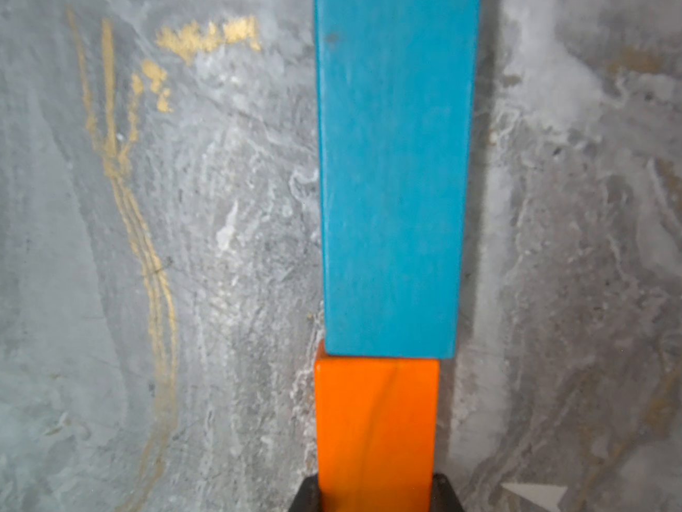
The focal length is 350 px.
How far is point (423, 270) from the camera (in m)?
0.076
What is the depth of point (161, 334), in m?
0.097
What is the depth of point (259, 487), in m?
0.108
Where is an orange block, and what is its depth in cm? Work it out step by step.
Pixel: (374, 397)
Opposite edges: (318, 480), (430, 486)
Apparent size = sqrt((430 - 318)**2 + (486 - 480)**2) = 112 px
True size ~ 2.9 cm
Distance = focal length * true size / apparent size = 350 * 2.9 / 112 = 9.1 cm
